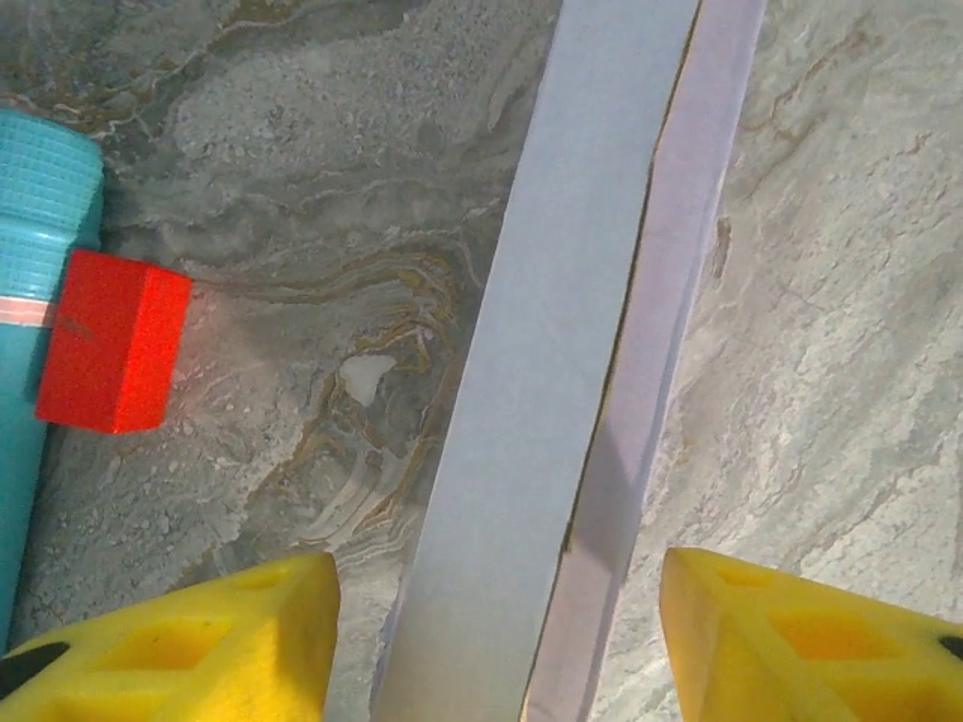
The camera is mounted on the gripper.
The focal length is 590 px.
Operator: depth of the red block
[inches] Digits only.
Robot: 7.9
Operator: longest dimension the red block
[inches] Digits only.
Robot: 2.3
